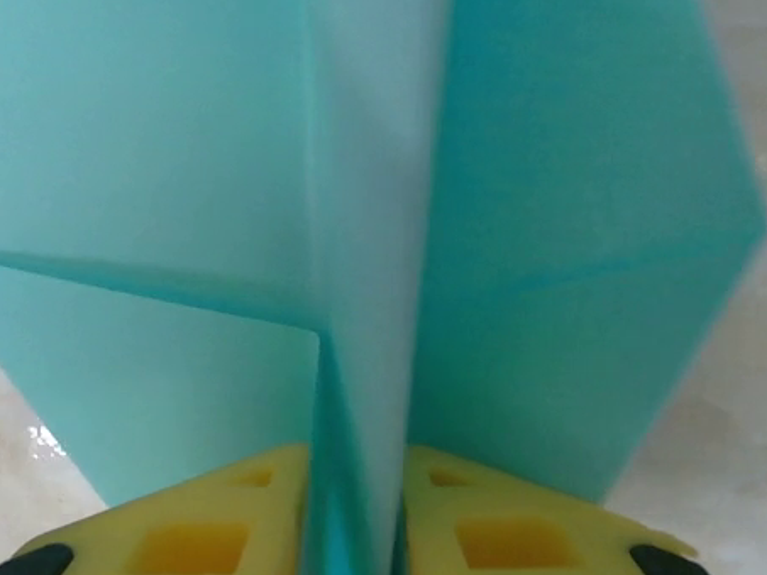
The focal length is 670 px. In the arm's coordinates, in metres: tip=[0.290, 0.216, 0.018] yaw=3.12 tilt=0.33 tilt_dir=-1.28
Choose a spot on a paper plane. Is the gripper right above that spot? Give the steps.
Paper plane: pixel (315, 115)
Going straight down, the gripper lands at: (360, 439)
Gap right in the picture ≈ -0.006 m
Gap up in the picture ≈ 0.051 m
Picture right, in the arm's axes = (cos(yaw), sin(yaw)) = (cos(3.12), sin(3.12)) = (-1.000, 0.022)
Picture up, in the arm's axes = (-sin(yaw), cos(yaw)) = (-0.022, -1.000)
Move = gap right · picture right + gap up · picture up = -0.006 · (-1.000, 0.022) + 0.051 · (-0.022, -1.000) = (0.005, -0.051) m
New position = tip + move = (0.290, 0.216) + (0.005, -0.051) = (0.295, 0.165) m
Length of the move = √(0.005² + (-0.051)²) = 0.051 m
Lined up (within 0.02 m)? 0.051 ≥ 0.02, so no
